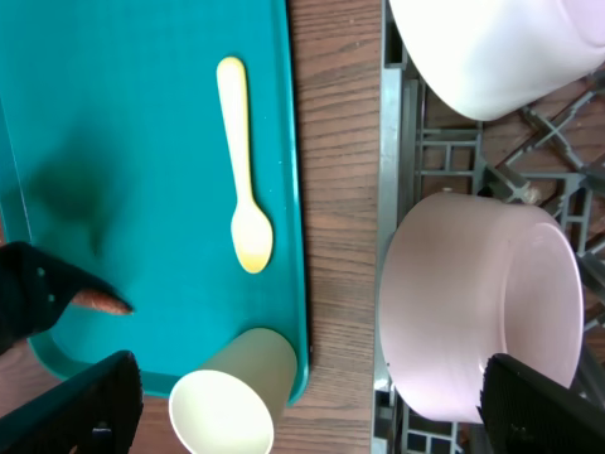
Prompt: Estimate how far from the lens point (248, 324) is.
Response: 347mm.

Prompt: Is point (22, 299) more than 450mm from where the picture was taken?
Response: No.

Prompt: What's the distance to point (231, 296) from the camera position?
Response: 346mm.

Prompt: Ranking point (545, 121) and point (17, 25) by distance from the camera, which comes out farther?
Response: Point (17, 25).

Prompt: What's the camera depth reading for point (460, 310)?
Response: 160mm.

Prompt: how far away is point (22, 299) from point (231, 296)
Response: 147mm.

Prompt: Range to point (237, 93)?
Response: 294mm.

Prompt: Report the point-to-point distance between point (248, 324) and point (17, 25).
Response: 325mm.

